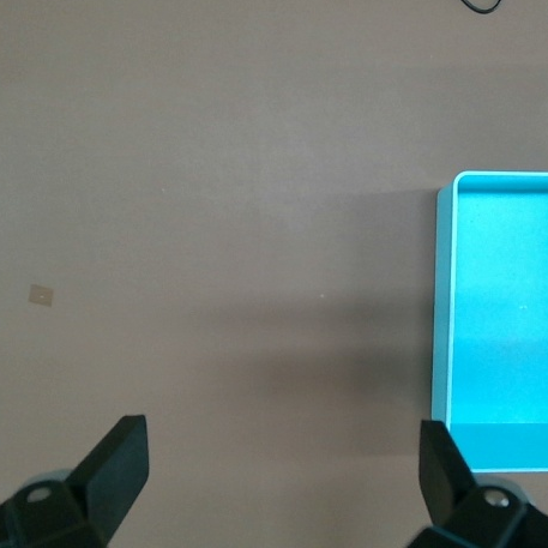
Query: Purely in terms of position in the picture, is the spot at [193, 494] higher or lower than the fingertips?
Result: Lower
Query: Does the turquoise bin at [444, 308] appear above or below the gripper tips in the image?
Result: Above
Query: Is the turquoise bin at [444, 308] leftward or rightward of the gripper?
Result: Right
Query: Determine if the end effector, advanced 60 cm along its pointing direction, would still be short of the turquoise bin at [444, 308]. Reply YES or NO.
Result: NO
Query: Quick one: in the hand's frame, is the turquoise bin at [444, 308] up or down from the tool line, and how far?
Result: Down 3.3 cm
